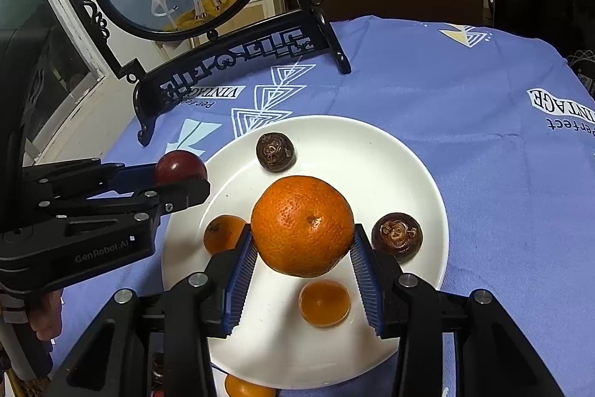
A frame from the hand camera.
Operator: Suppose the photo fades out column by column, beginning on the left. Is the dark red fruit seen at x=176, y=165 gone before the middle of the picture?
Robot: Yes
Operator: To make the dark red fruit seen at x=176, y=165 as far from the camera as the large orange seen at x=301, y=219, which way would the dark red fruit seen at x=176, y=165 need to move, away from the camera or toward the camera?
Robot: Toward the camera
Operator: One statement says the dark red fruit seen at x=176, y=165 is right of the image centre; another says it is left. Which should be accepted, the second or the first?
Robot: The second
